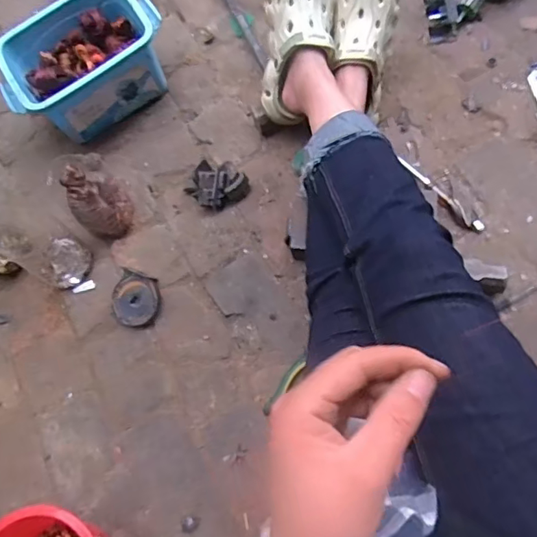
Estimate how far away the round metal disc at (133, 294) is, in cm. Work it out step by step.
Opposite edges: (134, 270), (134, 328)
Actual size: about 9.9 cm
Size in pixels = 328 - 270 = 58 px
Focal length: about 520 px
Depth = focal length * actual size / size in pixels = 520 * 9.9 / 58 = 88.8 cm
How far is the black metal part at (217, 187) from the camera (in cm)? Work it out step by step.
Opposite edges: (198, 163), (245, 197)
Actual size: about 10.1 cm
Size in pixels = sqrt((245 - 198)^2 + (197 - 163)^2) = 58 px
Depth = focal length * actual size / size in pixels = 520 * 10.1 / 58 = 90.6 cm
